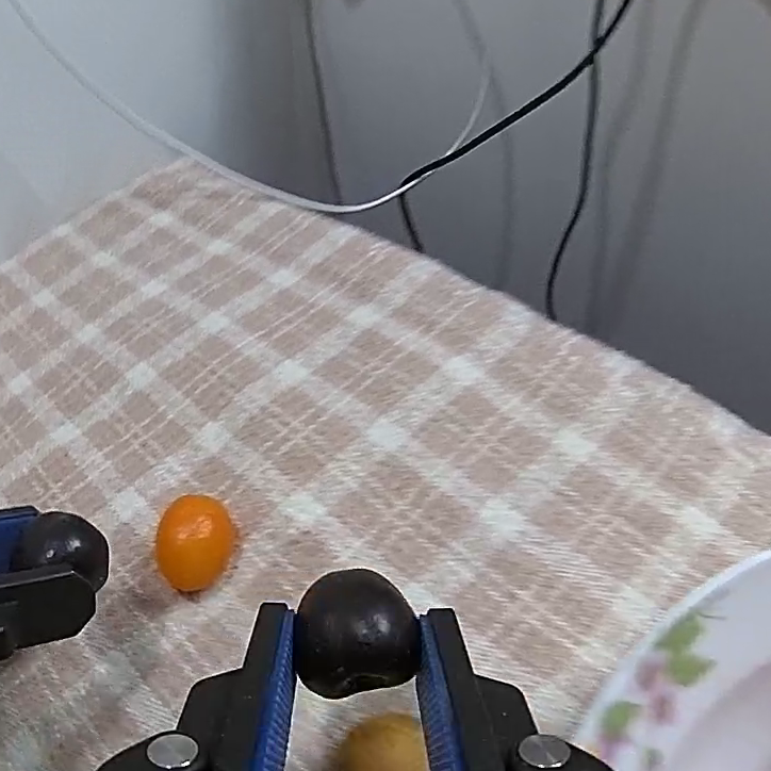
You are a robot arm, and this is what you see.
**To reach the small round tan-brown fruit seen at (389, 768), which vertical direction in the picture must the small oval orange kumquat-like fruit seen at (194, 541) travel?
[a] down
[b] up**
[a] down

**Toward which side of the frame must the small round tan-brown fruit seen at (389, 768) be moved to get to the small oval orange kumquat-like fruit seen at (194, 541)? Pick left or right.
[a] right
[b] left**
[b] left

**Would a 1.1 cm gap between the fingers be wide enough for the small oval orange kumquat-like fruit seen at (194, 541)?
[a] No
[b] Yes**
[a] No

